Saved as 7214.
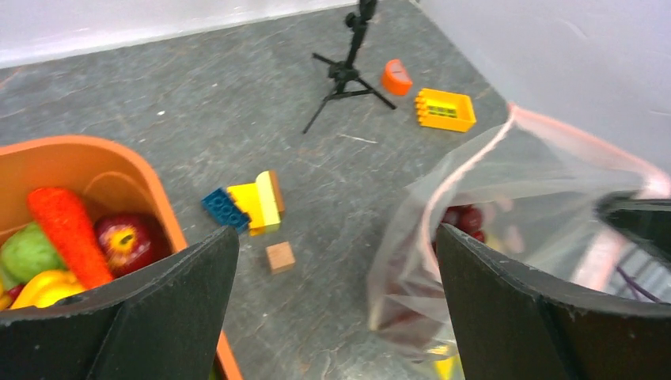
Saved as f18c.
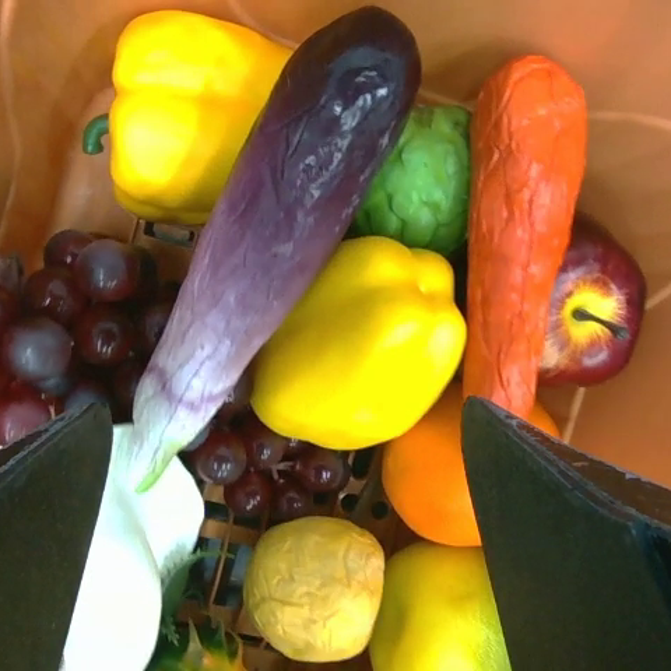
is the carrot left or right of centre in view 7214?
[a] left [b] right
a
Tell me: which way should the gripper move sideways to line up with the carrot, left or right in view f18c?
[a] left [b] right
b
